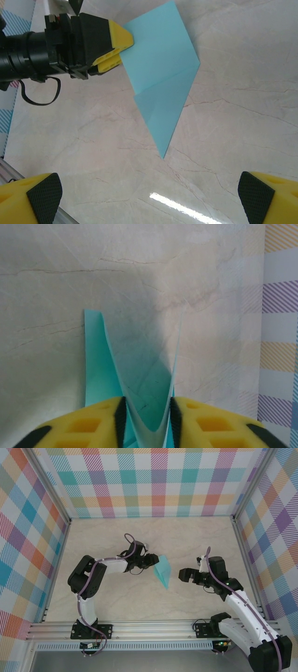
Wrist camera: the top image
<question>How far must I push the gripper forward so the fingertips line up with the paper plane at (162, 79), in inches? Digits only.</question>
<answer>7.3</answer>
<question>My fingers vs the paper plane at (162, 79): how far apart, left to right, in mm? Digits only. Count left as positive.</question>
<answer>-20</answer>
